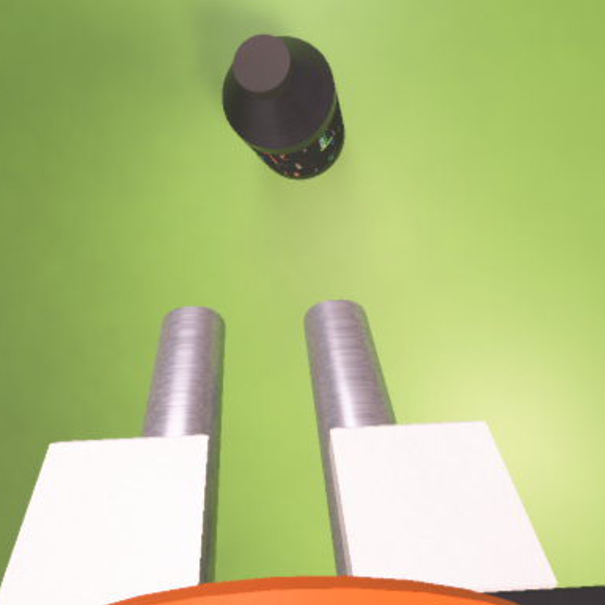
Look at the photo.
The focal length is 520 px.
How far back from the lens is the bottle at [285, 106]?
27.2 cm

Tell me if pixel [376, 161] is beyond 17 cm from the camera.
Yes

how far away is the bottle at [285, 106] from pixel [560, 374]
26.0 cm

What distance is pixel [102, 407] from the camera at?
42.1 cm

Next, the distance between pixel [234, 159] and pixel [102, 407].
22.7 cm

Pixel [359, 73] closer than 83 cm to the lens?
Yes

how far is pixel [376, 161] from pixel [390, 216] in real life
4.3 cm

